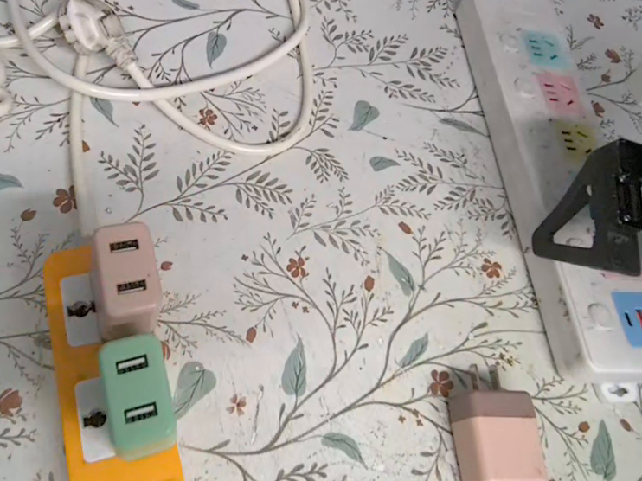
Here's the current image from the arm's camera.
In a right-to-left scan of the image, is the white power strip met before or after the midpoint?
Before
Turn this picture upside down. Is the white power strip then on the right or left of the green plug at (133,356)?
Left
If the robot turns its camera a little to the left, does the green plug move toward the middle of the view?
Yes
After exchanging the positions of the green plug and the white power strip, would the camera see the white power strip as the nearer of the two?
Yes
